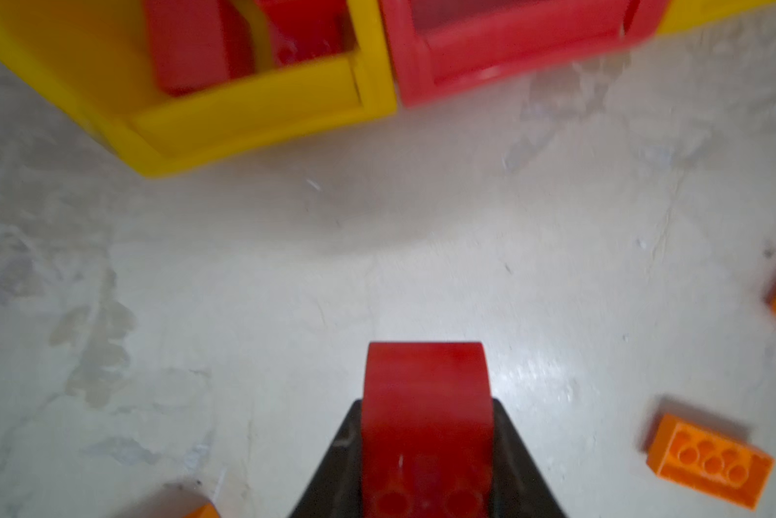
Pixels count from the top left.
Input: To reach where the yellow bin at 59,22 sits, must the orange brick at 694,458 move closer to the camera or farther from the camera?
Output: closer
Input: Seen from the wrist camera, is moving the yellow bin at 59,22 toward the orange brick at 694,458 a move to the right or to the left?
Output: right
Input: In the picture, does the path from the yellow bin at 59,22 to the orange brick at 694,458 go down or up?
Output: down
